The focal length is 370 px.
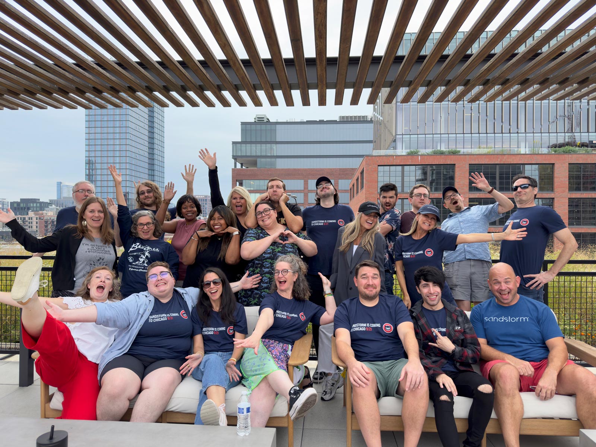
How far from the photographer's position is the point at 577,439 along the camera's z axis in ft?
9.16

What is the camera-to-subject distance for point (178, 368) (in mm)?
2799

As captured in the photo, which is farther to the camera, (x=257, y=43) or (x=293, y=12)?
(x=257, y=43)

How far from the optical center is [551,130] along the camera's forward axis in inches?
1822

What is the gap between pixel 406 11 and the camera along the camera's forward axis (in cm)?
219

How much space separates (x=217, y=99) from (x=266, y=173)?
197 ft

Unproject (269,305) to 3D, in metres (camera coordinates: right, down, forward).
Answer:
(-0.24, 0.67, 3.02)

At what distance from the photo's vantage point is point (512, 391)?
248 centimetres

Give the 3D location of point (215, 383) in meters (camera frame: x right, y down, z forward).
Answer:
(-0.57, 1.11, 2.54)

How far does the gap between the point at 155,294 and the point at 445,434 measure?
232 centimetres

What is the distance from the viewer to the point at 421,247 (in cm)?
342

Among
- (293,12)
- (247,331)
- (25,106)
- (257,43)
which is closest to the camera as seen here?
(293,12)

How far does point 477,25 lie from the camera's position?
2.34 m

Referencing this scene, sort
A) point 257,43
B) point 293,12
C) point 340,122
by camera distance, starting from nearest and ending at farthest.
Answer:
point 293,12
point 257,43
point 340,122

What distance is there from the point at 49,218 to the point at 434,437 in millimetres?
30941

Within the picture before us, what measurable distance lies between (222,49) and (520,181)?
299cm

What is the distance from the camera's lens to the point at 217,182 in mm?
4258

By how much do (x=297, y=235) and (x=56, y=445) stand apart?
2443 millimetres

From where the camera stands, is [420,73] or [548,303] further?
[548,303]

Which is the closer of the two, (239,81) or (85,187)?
(239,81)

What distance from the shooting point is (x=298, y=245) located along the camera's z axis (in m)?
3.52

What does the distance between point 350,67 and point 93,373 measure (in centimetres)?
312

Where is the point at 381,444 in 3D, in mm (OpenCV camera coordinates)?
(633, 1670, 2768)
